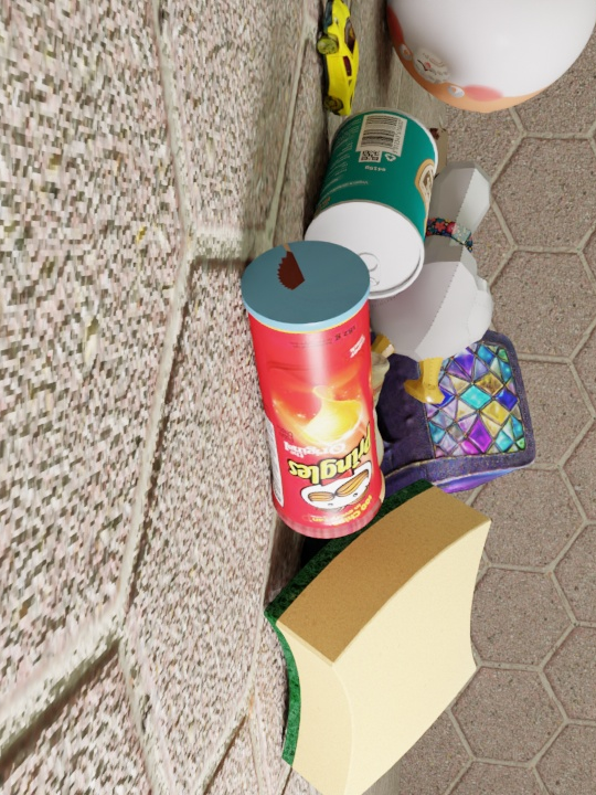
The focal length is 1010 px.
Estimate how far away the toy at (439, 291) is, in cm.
108.4
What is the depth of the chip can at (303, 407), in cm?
70.3
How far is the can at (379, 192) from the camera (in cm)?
88.2
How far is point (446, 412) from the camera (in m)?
1.18
